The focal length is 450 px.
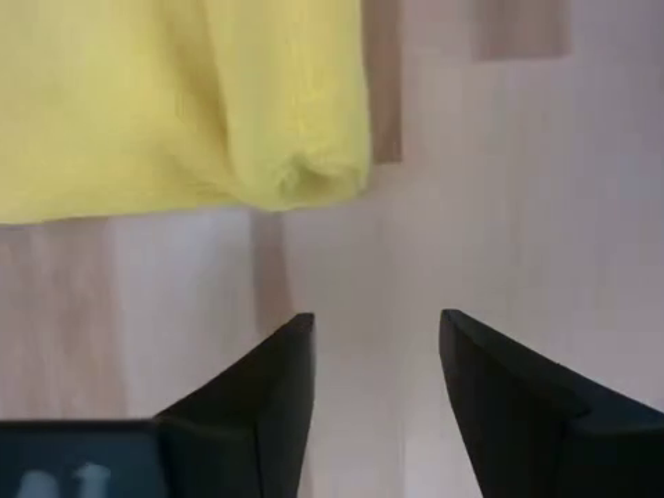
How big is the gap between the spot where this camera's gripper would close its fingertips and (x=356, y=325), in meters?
0.027

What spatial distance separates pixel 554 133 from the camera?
125 mm

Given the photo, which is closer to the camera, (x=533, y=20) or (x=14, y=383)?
(x=533, y=20)

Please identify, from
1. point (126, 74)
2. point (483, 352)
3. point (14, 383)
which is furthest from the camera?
point (14, 383)

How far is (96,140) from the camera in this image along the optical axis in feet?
0.399

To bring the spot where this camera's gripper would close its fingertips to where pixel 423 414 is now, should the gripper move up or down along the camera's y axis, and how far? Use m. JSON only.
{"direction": "down", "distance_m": 0.032}

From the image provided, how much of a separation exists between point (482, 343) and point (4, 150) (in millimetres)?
133

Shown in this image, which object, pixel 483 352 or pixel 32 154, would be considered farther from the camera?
pixel 32 154

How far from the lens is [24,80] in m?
0.120

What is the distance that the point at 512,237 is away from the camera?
129 millimetres

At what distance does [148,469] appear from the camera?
36 mm

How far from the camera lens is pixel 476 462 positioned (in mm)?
85

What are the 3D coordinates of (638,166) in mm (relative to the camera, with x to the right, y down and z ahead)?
(86, -23, 125)

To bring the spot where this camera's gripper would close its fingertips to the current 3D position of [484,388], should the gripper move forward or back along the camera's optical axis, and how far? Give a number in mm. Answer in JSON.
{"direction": "back", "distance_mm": 30}

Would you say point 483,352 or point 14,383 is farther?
point 14,383

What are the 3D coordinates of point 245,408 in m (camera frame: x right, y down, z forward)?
(-0.012, 0.022, 0.061)

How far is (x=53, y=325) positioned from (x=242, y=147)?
8.9cm

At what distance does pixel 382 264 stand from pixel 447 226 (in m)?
0.022

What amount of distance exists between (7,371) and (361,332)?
0.390 ft

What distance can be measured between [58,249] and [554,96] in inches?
6.01

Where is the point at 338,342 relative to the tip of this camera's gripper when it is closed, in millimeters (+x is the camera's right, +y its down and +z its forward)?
(-8, 8, 28)

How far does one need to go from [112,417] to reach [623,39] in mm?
190

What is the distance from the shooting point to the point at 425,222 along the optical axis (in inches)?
5.12

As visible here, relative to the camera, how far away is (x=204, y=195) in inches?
4.95

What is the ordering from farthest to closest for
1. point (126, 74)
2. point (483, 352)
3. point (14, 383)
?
point (14, 383), point (126, 74), point (483, 352)

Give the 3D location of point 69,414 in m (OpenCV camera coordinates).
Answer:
(-0.087, 0.055, 0.147)

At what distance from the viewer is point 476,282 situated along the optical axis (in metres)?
0.132
